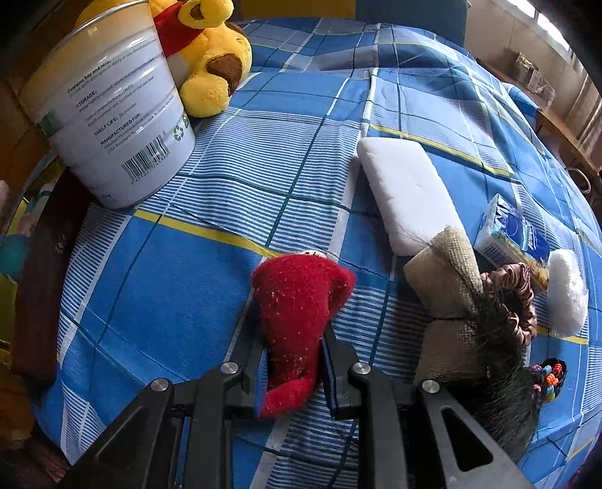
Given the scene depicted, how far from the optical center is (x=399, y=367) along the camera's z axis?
107mm

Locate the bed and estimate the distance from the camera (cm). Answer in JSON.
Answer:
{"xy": [301, 158], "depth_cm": 17.2}

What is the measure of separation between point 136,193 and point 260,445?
20.5 centimetres

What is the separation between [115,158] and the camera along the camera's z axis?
0.121 m

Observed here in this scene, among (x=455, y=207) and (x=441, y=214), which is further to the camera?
(x=455, y=207)

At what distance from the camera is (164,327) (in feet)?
0.400

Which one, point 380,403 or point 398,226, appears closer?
point 380,403

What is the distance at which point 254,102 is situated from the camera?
21.4 centimetres

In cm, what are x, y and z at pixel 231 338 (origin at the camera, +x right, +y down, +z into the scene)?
(-3.6, 4.2, 12.0)

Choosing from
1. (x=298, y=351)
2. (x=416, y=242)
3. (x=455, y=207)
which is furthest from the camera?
(x=455, y=207)

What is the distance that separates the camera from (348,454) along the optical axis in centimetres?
8.8

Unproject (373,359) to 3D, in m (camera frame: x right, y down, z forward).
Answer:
(0.041, 0.052, 0.111)

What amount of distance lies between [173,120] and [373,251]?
0.610ft

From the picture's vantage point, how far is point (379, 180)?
0.454 feet

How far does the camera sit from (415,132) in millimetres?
182

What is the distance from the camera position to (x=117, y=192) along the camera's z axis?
0.479 feet

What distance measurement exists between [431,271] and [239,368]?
0.326ft

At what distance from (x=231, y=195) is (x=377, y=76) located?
0.295 meters
